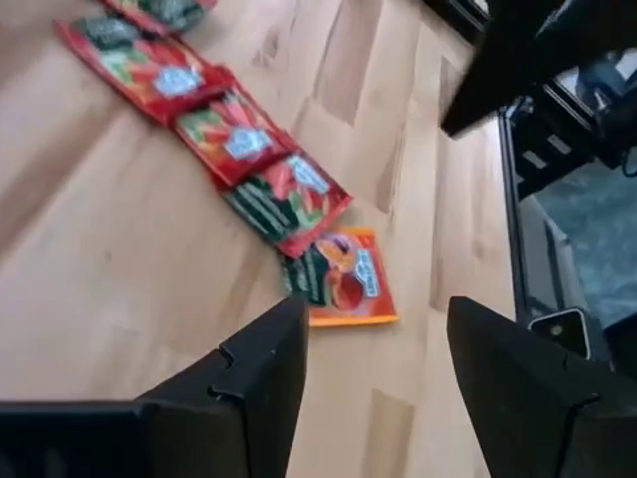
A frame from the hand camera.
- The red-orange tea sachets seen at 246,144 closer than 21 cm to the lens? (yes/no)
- no
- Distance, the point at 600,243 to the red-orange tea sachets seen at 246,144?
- approx. 214.1 cm
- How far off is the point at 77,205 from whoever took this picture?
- approx. 20.3 cm
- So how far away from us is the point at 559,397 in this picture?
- approx. 6.0 cm
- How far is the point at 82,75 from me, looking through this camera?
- approx. 23.5 cm
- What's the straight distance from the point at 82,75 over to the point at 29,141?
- approx. 5.2 cm
